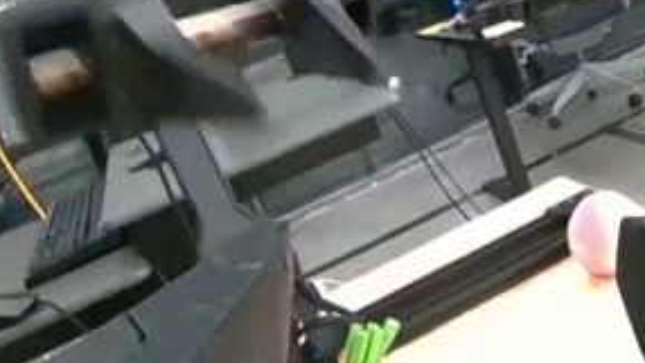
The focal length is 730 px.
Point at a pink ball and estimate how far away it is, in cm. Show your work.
Location: (598, 213)
Edge pixels: (583, 264), (616, 195)
Size in the image = √((616 − 583)² + (264 − 195)²) = 76 px
Real size ≈ 7.4 cm
Depth = focal length × real size / size in the image = 730 × 7.4 / 76 = 71.1 cm
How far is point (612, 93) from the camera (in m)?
3.851
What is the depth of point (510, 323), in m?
0.687
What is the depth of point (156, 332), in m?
0.068
